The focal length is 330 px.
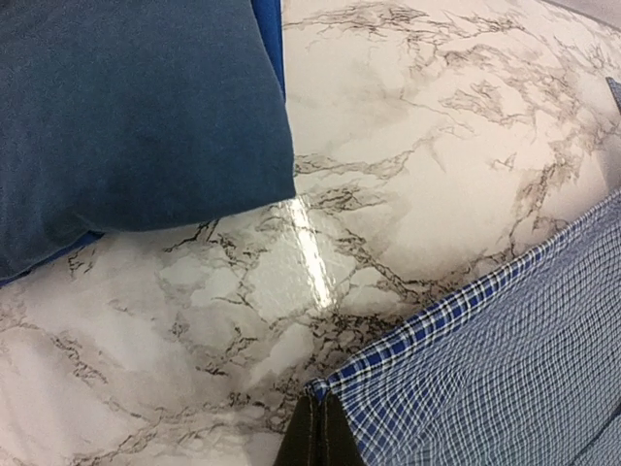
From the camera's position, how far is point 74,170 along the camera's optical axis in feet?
0.326

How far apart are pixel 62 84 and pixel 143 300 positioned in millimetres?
115

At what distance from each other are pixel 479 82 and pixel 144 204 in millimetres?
255

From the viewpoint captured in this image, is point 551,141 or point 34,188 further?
point 551,141

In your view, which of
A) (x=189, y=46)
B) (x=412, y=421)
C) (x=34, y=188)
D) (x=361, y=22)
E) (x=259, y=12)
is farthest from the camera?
(x=361, y=22)

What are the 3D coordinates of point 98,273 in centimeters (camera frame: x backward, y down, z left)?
(-15.3, 1.9, 12.0)

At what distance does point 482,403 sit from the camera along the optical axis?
173 mm

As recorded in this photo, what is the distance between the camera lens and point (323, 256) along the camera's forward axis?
6.94 inches

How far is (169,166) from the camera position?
0.374 feet

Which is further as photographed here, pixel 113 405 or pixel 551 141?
pixel 551 141

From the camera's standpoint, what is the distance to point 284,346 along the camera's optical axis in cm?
16.5

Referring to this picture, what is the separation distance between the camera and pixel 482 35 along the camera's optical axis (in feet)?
0.784

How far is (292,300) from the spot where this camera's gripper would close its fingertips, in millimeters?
81

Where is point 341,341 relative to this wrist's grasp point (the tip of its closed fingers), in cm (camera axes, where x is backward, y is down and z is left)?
(-7.7, 0.1, -1.2)

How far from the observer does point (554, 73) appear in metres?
0.254

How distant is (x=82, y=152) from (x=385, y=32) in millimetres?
222

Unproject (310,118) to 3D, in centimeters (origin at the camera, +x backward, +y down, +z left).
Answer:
(-18.9, -7.3, 0.4)

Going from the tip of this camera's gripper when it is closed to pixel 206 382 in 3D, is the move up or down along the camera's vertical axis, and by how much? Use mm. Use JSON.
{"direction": "down", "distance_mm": 21}

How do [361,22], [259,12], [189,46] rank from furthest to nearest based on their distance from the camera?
[361,22] > [259,12] > [189,46]

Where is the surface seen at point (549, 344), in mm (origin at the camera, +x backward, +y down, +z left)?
(-188, 76, -169)

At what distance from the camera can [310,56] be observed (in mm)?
198

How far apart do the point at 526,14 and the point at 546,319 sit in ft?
1.132

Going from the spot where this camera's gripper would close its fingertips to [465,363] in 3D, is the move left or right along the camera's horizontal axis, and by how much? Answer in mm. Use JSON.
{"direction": "right", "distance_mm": 84}

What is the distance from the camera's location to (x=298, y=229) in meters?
0.177

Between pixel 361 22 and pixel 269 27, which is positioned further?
pixel 361 22

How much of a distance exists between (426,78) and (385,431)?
0.232 m

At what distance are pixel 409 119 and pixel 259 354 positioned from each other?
0.172 meters
